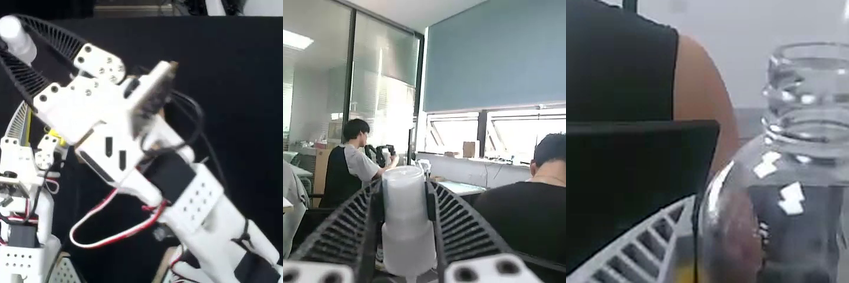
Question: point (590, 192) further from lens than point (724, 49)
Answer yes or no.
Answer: No

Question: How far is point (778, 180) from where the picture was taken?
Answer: 11.1 cm

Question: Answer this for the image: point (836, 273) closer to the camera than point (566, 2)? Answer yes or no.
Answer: Yes

